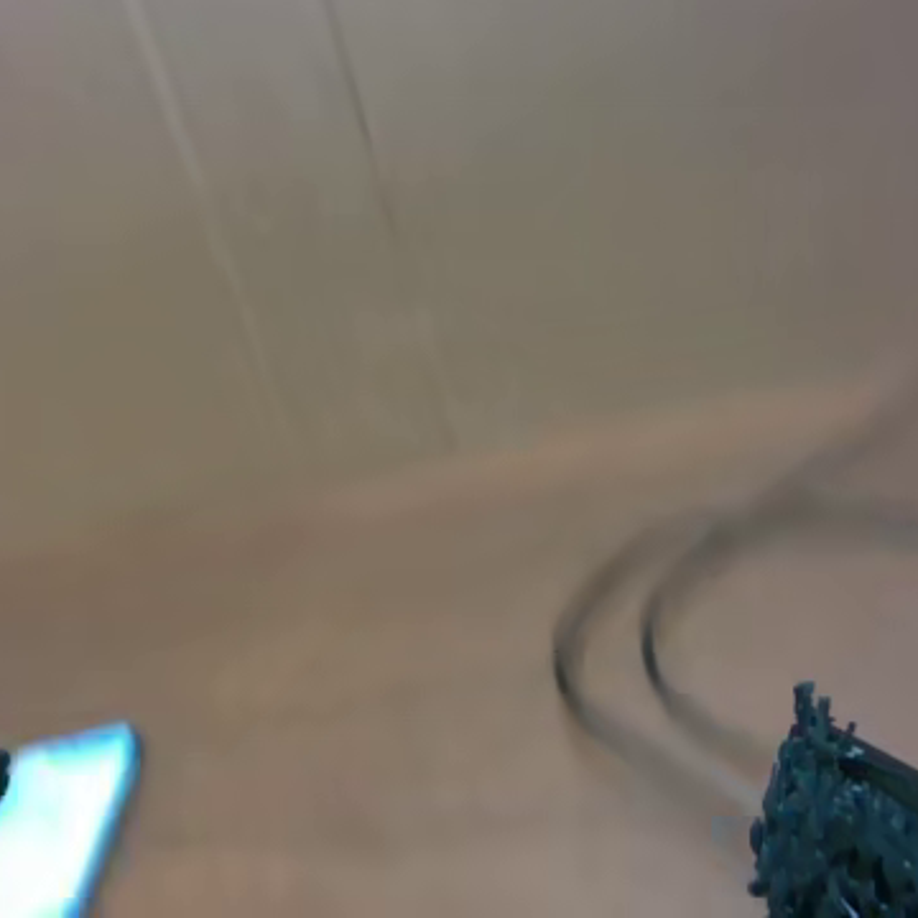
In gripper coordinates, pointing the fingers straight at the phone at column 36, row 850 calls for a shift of 16.1 centimetres left and 25.8 centimetres down.
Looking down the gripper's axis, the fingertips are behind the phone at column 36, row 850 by 20.1 centimetres.
